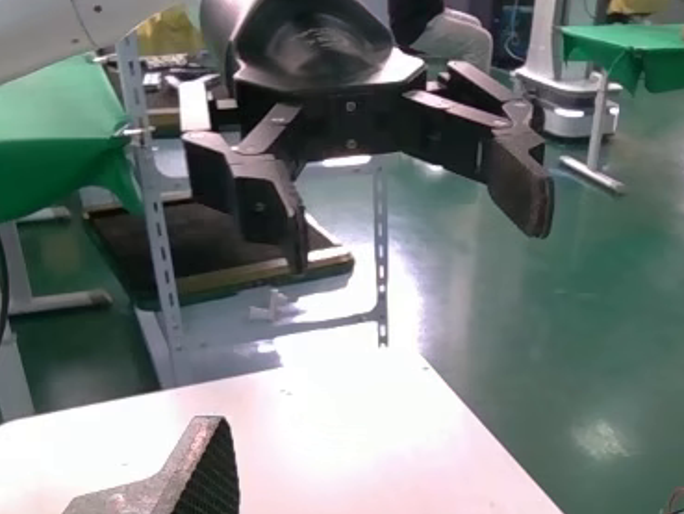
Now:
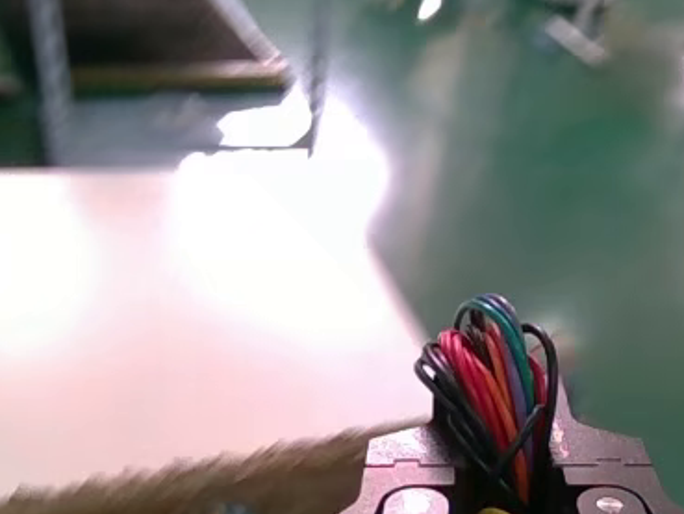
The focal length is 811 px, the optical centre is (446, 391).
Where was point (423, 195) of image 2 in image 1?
[478, 333]
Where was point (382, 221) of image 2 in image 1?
[445, 360]
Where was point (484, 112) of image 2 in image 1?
[519, 247]
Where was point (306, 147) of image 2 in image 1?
[381, 318]
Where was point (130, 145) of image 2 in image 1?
[230, 336]
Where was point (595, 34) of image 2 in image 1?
[605, 160]
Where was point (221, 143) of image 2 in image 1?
[303, 321]
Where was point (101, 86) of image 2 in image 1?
[196, 292]
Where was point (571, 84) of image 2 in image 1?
[593, 209]
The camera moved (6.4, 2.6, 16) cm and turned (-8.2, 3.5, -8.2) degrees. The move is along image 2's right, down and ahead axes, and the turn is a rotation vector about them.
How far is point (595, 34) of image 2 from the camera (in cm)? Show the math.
Match in image 1: (605, 160)
Lens distortion: small
Without the rotation = (605, 160) rotated by (8.2, -3.5, 8.2) degrees = (602, 55)
Parallax in y = 55 − 34 = 21 px
Pixels from centre = 55 − 391 = -336 px
Depth = (focal length × move down − pixels from centre × move ahead) / parallax = (811 × 2.6 − (-336) × 16) / 21 = (2108.6 − (-5376)) / 21 = 7484.6 / 21 = 356.4 cm
